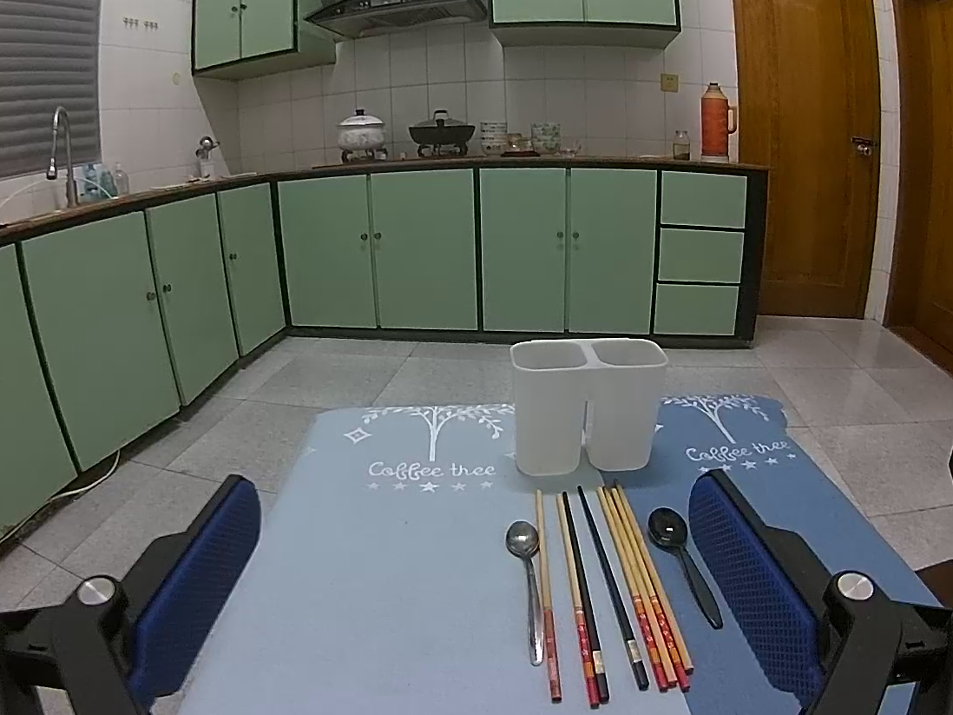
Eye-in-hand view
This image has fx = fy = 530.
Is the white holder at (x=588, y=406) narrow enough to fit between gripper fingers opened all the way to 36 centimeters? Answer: yes
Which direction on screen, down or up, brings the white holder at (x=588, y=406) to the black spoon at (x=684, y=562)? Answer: down
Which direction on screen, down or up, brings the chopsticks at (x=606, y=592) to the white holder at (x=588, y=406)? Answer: up
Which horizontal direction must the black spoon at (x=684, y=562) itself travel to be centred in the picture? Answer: left
